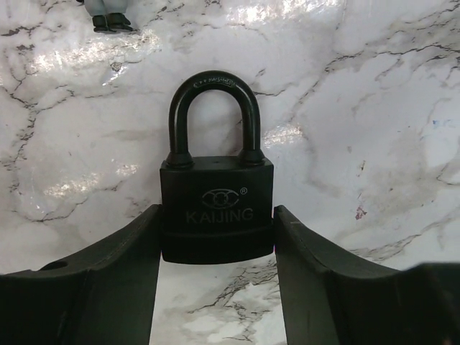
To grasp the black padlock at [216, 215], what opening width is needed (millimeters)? 51 millimeters
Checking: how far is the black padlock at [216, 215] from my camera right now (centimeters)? 13.0 centimeters
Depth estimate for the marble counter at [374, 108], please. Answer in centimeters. 14.7 centimeters
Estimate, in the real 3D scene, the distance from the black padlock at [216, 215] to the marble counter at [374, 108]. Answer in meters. 0.100 meters
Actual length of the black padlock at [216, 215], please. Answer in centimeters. 8.9 centimeters
